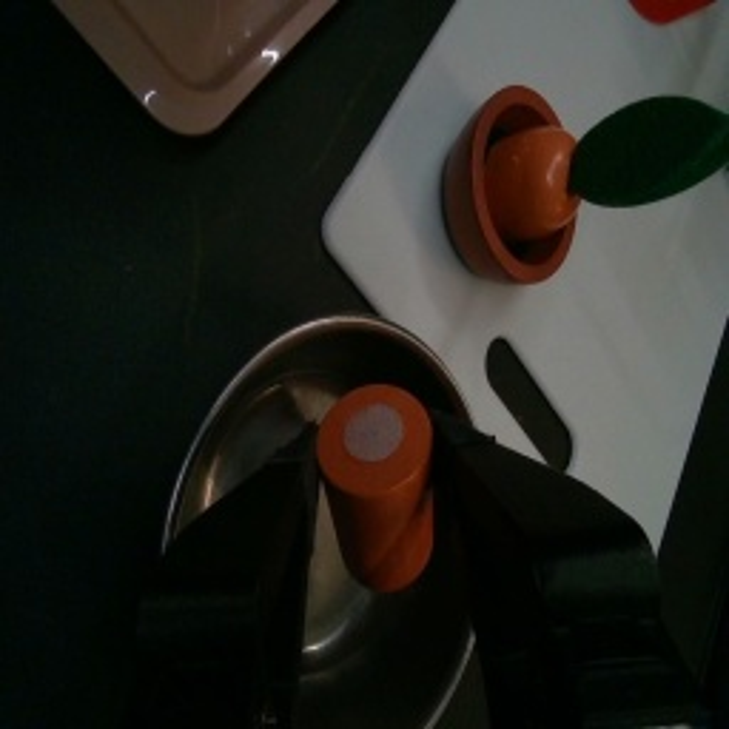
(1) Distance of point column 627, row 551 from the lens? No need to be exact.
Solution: 7cm.
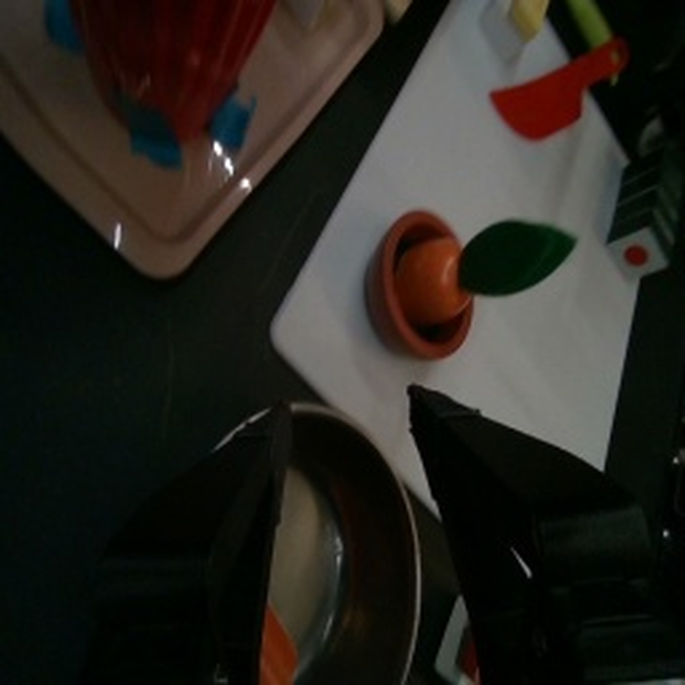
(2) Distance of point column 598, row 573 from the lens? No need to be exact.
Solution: 7cm.
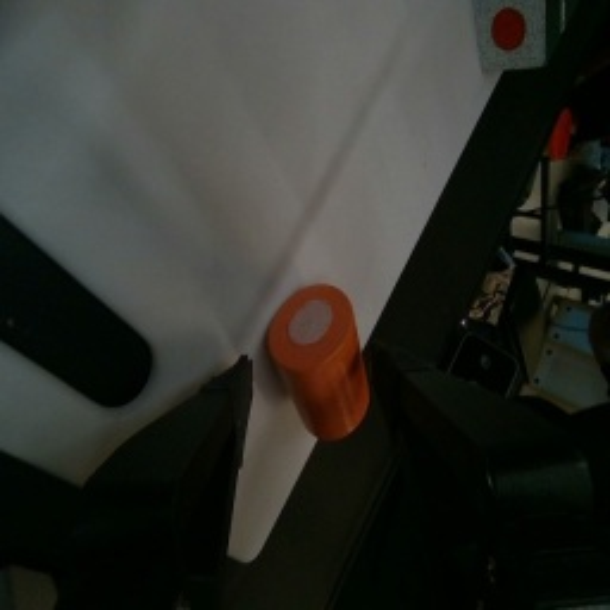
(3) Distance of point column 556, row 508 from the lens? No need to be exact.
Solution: 7cm.
